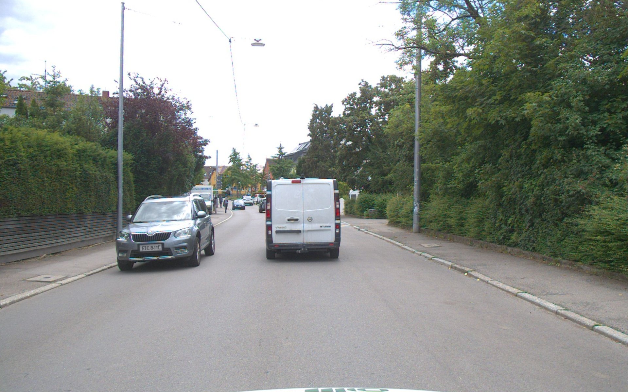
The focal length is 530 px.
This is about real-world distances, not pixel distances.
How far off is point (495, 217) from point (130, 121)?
52.0ft

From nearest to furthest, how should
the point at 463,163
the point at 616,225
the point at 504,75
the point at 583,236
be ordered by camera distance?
the point at 616,225 → the point at 583,236 → the point at 504,75 → the point at 463,163

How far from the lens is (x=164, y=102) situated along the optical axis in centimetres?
2390

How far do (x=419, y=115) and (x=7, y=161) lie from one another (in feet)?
53.5

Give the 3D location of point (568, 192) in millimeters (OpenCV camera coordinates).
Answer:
(5226, -15, 11060)

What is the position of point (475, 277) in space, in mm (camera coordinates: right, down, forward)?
(3086, 1607, 10458)

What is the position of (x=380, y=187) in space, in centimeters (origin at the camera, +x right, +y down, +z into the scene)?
(473, -35, 4098)

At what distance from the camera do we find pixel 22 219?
40.4ft

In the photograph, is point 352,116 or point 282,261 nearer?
point 282,261

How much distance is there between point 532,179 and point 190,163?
65.3 feet

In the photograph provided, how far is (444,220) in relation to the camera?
20404 mm

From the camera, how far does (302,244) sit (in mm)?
12223

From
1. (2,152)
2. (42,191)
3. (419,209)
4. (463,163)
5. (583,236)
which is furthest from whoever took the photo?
(419,209)

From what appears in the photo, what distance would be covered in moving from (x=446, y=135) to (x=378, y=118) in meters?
25.8

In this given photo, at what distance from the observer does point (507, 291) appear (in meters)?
8.94

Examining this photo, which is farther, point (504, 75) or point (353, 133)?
point (353, 133)

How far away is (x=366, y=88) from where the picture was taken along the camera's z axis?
43319mm

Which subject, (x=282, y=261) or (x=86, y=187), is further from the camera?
(x=86, y=187)

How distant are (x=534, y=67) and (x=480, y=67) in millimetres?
1575

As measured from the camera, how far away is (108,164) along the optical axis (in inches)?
733

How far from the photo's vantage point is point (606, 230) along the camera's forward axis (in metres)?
9.59

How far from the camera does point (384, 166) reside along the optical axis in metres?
39.0

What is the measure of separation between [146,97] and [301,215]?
48.1 feet
